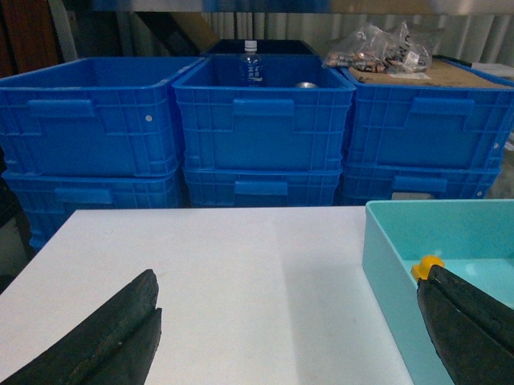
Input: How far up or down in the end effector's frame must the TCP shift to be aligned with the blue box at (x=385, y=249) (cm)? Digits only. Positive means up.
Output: -16.1
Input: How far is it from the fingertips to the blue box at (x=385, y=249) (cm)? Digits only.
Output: 29.3
